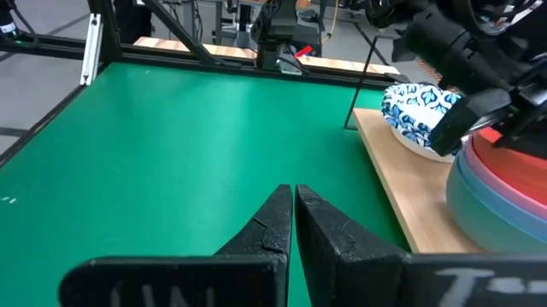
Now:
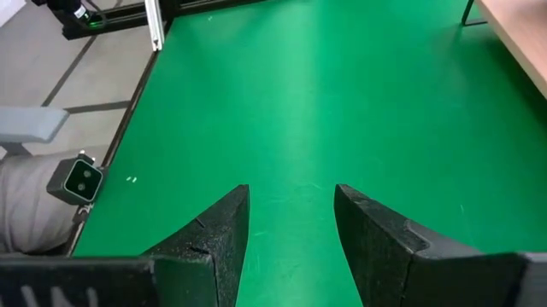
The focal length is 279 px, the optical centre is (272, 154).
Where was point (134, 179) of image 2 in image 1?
[13, 200]
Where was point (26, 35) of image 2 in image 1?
out of view
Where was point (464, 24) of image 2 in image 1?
[345, 127]
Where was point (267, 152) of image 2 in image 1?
[168, 195]
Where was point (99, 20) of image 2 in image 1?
[28, 41]
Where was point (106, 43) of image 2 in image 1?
[23, 63]
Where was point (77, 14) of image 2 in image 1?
[4, 28]
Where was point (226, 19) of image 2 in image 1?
[161, 76]
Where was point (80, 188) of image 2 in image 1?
out of view
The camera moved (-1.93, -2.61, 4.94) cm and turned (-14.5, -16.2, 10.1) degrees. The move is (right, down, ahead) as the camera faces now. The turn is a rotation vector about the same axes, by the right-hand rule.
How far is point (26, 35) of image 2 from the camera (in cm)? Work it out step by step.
Match in image 1: out of view, so can't triangulate
Depth ≈ 279.2 cm
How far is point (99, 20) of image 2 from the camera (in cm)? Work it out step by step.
Match in image 1: (28, 41)
Lens distortion: small
Without the rotation = (28, 41) rotated by (14.5, 16.2, -10.1) degrees = (105, 18)
Shift in x = 105 − 99 = 6 px, too small to triangulate
Depth ≈ 64.1 cm
